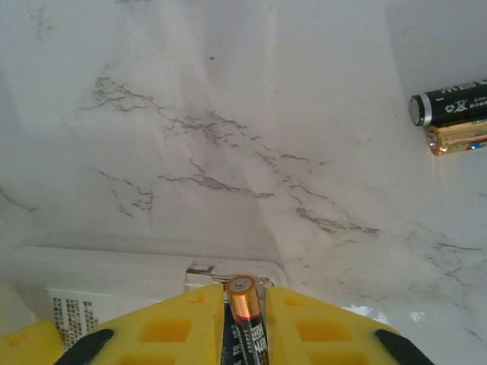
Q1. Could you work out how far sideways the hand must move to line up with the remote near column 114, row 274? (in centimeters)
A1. 5 left

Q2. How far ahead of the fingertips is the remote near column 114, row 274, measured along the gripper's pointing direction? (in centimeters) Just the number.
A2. 2

